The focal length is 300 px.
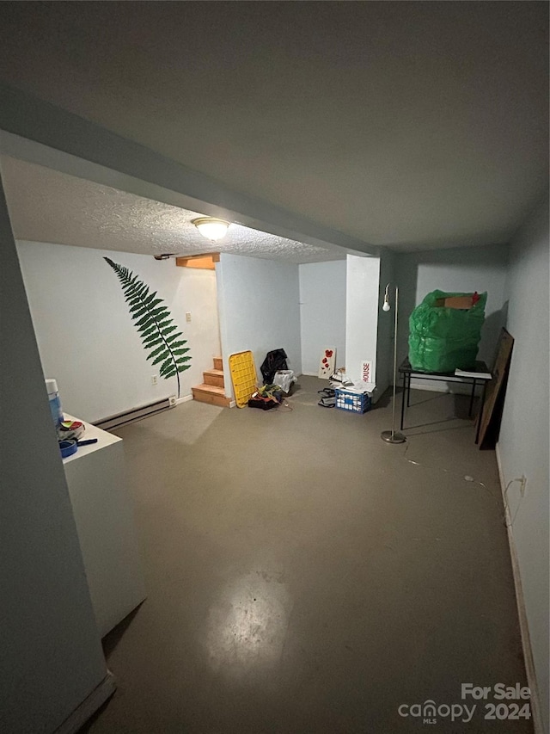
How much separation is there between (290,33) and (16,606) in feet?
5.47

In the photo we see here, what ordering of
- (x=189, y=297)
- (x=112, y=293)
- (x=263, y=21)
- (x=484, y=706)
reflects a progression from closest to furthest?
1. (x=263, y=21)
2. (x=484, y=706)
3. (x=112, y=293)
4. (x=189, y=297)

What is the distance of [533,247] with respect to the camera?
203 cm

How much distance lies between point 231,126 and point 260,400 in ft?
10.8

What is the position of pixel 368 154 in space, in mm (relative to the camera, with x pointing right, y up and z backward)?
(375, 853, -1194)

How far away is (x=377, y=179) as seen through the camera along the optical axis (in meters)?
1.45

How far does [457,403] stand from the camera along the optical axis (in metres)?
3.90

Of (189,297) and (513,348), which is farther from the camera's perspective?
(189,297)

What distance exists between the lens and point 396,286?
168 inches

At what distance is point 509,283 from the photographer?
132 inches

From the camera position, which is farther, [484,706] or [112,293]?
[112,293]

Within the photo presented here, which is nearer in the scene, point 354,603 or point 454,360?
point 354,603

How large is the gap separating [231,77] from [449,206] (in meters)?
1.77

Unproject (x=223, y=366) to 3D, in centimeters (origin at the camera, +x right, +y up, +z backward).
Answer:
(-72, 1, -413)

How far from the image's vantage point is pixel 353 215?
83.8 inches

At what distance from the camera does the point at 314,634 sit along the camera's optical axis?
1.34m

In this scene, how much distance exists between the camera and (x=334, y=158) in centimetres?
123

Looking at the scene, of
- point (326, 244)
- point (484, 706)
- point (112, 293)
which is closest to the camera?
point (484, 706)

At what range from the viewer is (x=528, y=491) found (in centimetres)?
149

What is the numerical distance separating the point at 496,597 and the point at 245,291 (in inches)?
153

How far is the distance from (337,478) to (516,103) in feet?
7.60

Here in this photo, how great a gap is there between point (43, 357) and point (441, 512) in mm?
3848

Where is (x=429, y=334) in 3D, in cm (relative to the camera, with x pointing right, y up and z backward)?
(148, 31, -286)
